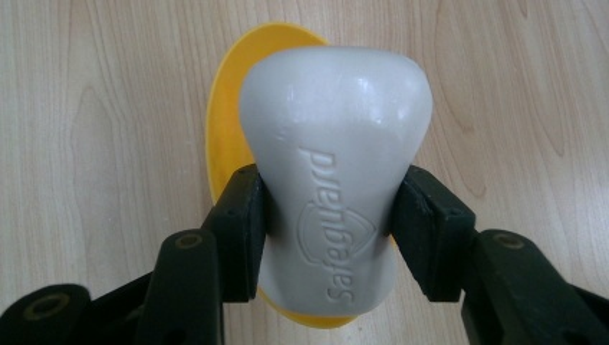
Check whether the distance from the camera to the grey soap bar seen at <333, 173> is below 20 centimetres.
yes
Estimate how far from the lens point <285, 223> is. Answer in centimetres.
9.0 centimetres
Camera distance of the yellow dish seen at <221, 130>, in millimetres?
134 millimetres
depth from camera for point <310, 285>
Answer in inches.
3.7 inches
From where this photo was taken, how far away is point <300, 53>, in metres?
0.081 metres
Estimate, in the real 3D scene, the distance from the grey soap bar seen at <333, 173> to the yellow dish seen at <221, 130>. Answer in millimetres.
70 millimetres
